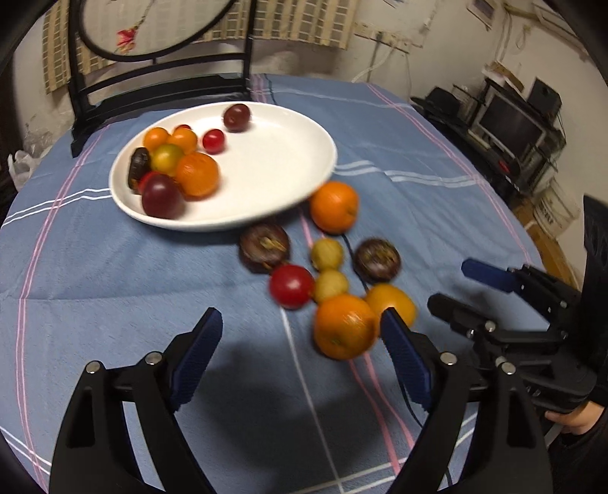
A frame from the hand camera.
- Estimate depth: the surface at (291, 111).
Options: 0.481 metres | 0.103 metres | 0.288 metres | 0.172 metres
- 0.288 metres
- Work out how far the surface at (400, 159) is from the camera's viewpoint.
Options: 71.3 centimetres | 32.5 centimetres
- 32.5 centimetres
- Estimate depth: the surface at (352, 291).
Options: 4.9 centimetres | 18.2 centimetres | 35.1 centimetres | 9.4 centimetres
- 18.2 centimetres
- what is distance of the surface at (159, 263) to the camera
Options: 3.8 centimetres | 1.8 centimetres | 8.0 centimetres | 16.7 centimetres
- 16.7 centimetres
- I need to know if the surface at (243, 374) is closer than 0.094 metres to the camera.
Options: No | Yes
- No
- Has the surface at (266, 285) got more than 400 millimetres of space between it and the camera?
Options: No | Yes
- No
